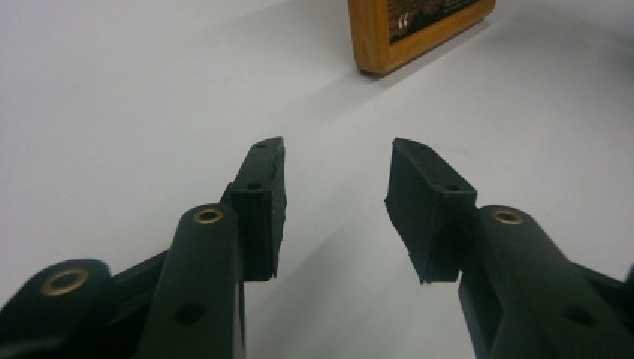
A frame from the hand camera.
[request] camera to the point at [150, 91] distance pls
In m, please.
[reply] 0.179 metres
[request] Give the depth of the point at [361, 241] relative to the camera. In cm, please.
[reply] 14.0 centimetres
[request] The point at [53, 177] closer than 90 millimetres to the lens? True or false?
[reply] false
